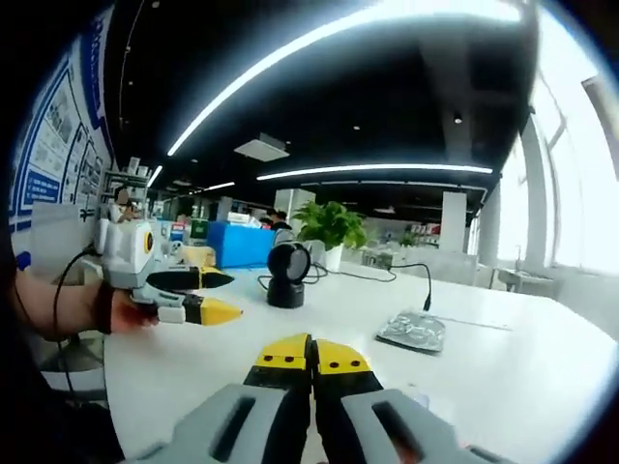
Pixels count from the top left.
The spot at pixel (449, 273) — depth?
About 96.3 centimetres

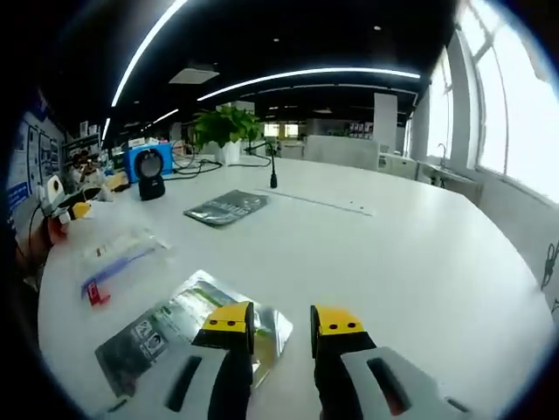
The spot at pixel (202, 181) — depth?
About 55.3 centimetres

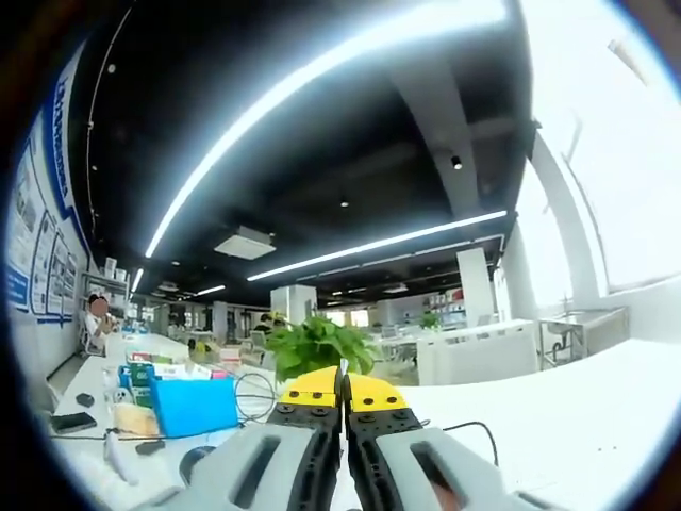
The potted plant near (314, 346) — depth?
About 60.1 centimetres

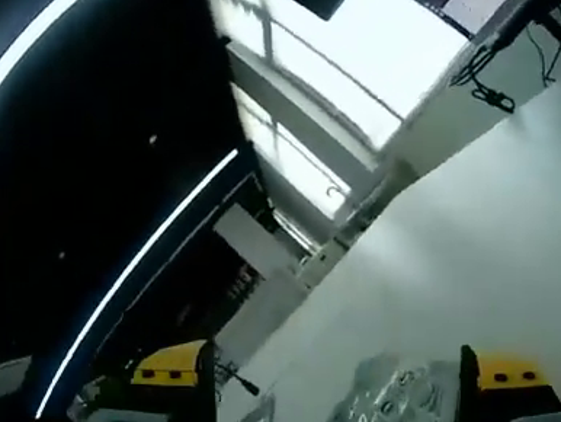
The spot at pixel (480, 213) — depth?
About 29.4 centimetres

